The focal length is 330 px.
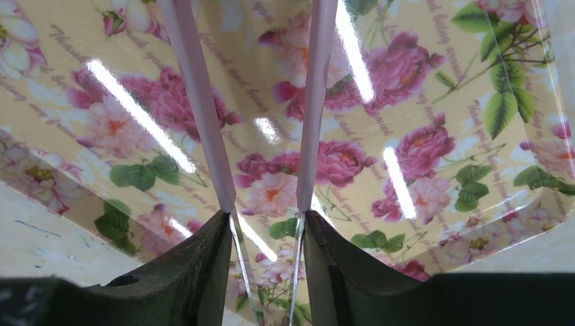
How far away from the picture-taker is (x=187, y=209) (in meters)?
0.178

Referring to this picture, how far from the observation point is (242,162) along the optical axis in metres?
0.161

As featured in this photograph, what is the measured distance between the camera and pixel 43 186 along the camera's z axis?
0.153 meters

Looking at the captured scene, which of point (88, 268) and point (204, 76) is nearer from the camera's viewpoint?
point (204, 76)

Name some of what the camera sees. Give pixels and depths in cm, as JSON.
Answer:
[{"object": "floral tray", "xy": [444, 75], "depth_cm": 14.3}]

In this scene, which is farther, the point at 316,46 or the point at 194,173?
the point at 194,173

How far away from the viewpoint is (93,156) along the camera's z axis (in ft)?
0.505

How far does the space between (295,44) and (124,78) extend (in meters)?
0.070

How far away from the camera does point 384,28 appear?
0.128 m

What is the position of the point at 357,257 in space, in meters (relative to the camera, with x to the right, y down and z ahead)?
(0.019, 0.026, 0.091)

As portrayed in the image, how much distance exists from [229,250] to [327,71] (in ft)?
0.266

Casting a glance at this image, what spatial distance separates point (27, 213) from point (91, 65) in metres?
0.107

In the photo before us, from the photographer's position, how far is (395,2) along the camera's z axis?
123 mm

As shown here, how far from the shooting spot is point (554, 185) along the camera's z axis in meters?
0.181

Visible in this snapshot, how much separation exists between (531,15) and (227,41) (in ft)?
0.357

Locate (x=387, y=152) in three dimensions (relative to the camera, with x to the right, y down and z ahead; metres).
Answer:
(0.049, -0.005, 0.164)

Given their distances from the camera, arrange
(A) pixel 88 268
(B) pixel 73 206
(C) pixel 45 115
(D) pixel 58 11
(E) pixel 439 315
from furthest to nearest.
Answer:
(A) pixel 88 268 > (B) pixel 73 206 > (C) pixel 45 115 > (D) pixel 58 11 > (E) pixel 439 315

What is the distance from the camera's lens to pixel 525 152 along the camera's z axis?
173 millimetres
